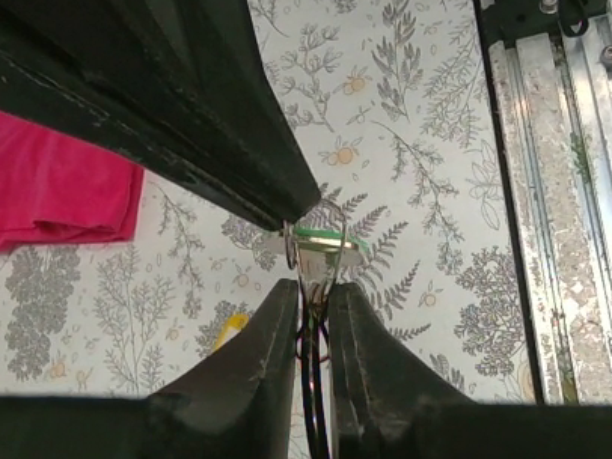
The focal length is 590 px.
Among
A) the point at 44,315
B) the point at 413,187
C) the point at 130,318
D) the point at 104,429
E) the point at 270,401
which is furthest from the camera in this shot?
the point at 44,315

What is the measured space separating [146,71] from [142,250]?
419 mm

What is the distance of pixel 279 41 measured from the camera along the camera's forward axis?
486 millimetres

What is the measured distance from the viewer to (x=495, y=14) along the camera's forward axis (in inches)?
16.00

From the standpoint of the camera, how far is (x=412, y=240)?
40.1cm

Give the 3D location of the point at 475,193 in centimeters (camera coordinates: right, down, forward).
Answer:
(11.4, -2.4, 39.0)

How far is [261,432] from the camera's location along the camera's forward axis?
0.076 m

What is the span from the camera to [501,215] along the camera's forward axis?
38.0 centimetres

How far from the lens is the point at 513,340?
0.360m

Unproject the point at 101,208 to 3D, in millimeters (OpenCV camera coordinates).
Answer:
(-169, -18, 490)

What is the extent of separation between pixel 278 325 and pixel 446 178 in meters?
0.314

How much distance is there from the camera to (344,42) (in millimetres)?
459

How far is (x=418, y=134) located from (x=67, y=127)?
0.343 m

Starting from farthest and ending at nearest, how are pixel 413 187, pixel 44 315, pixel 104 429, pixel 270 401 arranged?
pixel 44 315
pixel 413 187
pixel 270 401
pixel 104 429

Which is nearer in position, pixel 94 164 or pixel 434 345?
pixel 434 345

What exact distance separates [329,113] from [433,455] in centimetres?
42.4

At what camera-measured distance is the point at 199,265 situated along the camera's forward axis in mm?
467

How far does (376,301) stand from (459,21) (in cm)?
21.3

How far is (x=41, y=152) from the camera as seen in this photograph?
1.767ft

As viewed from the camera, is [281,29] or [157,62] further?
[281,29]

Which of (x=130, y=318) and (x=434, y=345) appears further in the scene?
(x=130, y=318)

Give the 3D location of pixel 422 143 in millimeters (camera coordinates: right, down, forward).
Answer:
(83, -61, 414)

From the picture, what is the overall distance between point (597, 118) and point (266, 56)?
0.262 metres
